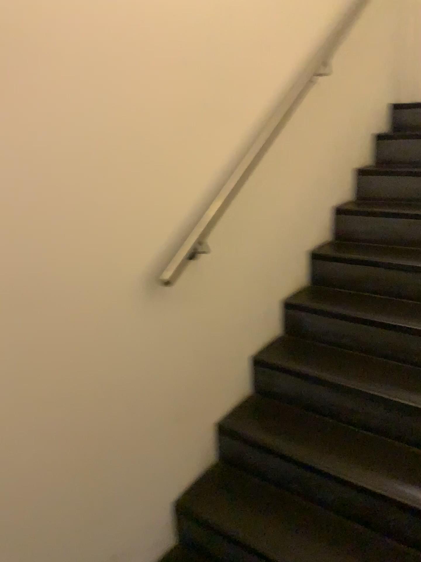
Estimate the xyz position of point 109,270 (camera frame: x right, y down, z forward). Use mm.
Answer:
(-274, -13, 1283)

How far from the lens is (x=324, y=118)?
2258 mm

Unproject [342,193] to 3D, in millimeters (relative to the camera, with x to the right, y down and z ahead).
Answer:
(715, -440, 2529)

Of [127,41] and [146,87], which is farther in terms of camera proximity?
[146,87]

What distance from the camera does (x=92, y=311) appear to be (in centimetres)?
125

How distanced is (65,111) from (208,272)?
750 millimetres

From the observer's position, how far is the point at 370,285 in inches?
83.5

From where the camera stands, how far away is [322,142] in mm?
2273

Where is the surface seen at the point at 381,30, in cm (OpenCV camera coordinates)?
(100, -141, 272)

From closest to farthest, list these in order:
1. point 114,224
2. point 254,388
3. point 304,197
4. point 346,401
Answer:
point 114,224 < point 346,401 < point 254,388 < point 304,197

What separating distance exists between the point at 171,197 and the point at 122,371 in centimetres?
54

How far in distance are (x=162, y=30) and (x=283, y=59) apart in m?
0.72

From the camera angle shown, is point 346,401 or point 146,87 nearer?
point 146,87

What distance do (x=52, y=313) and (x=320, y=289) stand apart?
1.40 m

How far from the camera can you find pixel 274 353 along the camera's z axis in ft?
6.56

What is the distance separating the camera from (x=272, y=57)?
178 cm

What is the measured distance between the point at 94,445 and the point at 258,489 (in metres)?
0.69

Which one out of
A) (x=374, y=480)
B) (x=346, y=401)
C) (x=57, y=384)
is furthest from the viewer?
(x=346, y=401)

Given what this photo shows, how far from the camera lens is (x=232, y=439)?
178 cm

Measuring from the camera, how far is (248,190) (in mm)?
1787

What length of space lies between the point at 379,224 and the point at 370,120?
834 mm

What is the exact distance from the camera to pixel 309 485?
5.24 ft
